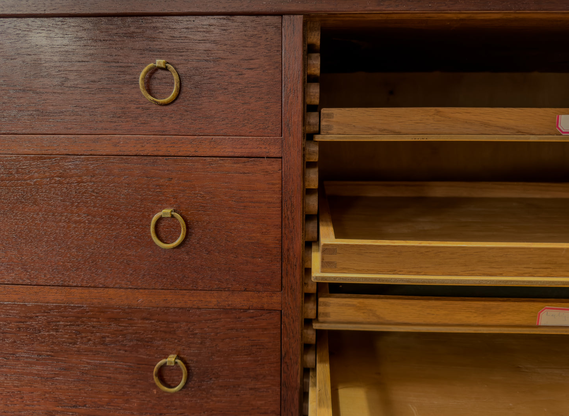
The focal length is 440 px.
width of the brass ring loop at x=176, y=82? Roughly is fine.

39 millimeters

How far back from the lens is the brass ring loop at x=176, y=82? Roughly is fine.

Approximately 426 millimeters.

